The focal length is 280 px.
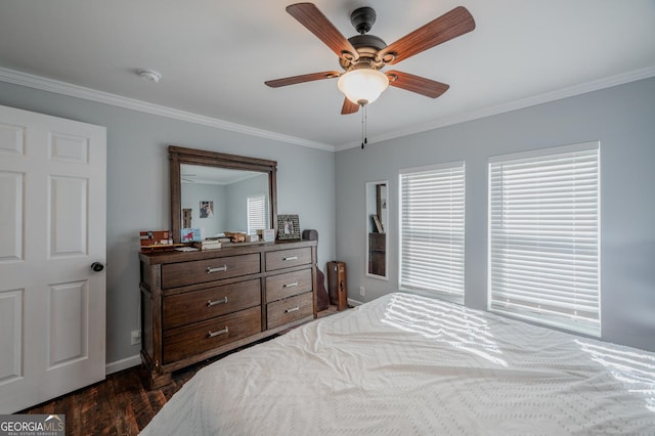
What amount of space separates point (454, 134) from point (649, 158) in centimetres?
145

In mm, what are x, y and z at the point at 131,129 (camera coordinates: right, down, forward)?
(-1789, -808, 2521)

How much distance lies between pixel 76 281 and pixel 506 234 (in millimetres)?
3750

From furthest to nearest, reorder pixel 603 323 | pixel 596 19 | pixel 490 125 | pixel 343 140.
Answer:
pixel 343 140, pixel 490 125, pixel 603 323, pixel 596 19

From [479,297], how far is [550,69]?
6.79ft

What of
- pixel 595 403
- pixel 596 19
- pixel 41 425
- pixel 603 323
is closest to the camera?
pixel 595 403

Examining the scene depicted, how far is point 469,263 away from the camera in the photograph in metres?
2.91

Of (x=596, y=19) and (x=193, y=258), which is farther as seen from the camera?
(x=193, y=258)

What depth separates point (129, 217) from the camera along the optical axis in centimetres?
250

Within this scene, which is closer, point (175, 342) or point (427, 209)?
point (175, 342)

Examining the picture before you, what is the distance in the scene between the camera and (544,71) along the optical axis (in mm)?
2031

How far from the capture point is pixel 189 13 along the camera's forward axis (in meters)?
1.45

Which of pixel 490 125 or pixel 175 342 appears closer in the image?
pixel 175 342

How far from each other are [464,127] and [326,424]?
2977mm

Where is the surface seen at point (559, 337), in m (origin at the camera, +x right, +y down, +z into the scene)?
(1.29, 0.66, 1.54)

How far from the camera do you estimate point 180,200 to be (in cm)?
275

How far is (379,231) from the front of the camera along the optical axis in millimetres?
3775

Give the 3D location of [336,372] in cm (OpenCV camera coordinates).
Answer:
(4, 67, 119)

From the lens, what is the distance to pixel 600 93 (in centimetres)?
220

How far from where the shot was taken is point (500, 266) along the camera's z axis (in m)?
2.73

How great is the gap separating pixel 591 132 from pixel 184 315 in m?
3.67

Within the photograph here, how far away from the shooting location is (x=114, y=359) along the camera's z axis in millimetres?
2428

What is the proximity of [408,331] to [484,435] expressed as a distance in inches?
29.4
